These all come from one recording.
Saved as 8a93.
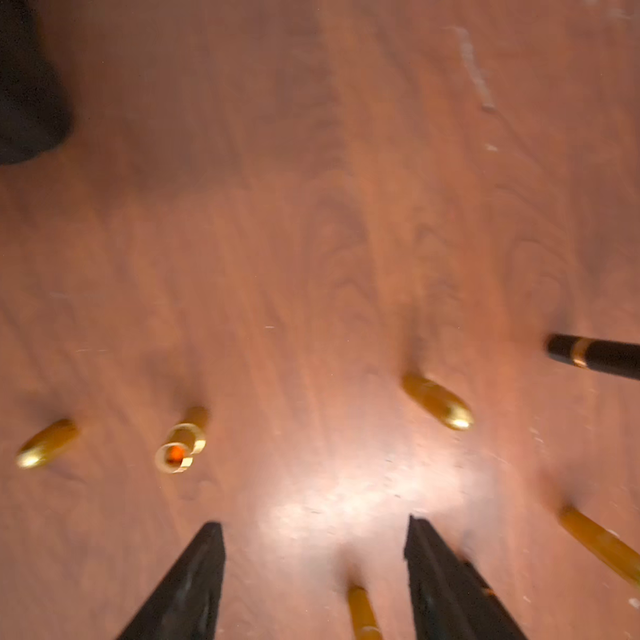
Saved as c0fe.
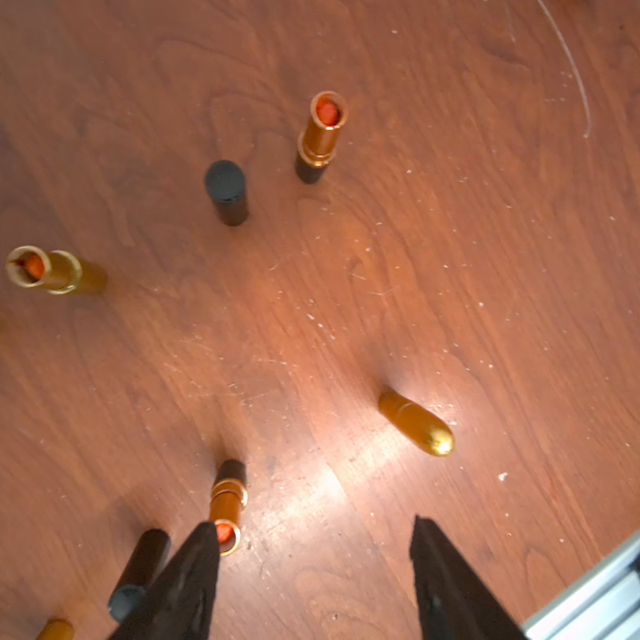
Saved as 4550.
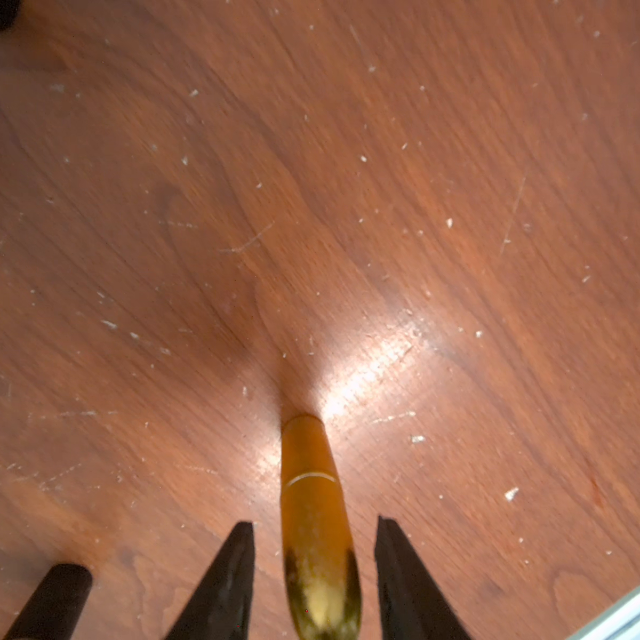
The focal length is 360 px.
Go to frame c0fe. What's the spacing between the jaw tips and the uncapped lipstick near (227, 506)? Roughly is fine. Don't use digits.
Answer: Eleven centimetres
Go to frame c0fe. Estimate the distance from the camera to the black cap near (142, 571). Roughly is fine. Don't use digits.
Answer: Nineteen centimetres
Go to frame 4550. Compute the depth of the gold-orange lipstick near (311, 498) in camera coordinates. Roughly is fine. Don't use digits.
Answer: Ten centimetres
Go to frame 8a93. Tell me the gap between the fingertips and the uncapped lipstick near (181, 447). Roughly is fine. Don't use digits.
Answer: Thirteen centimetres
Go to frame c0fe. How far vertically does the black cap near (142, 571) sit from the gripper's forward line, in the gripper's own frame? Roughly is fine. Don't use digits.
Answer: Down eleven centimetres
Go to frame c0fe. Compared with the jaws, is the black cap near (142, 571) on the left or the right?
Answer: Left
